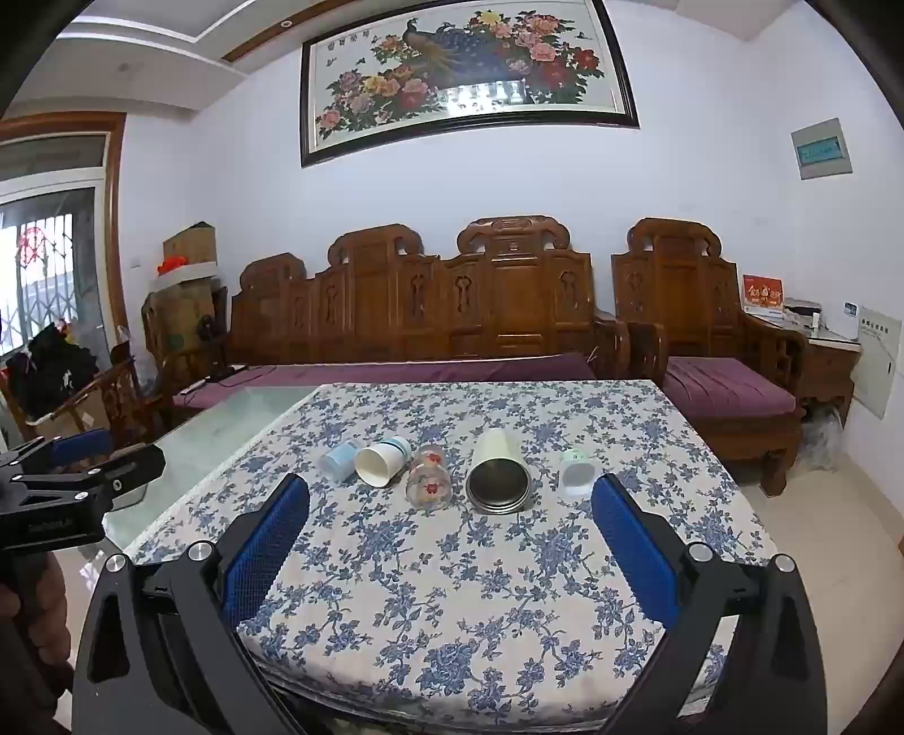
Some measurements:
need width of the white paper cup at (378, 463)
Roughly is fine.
Maybe 6 cm.
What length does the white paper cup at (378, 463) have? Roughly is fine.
Estimated 10 cm.
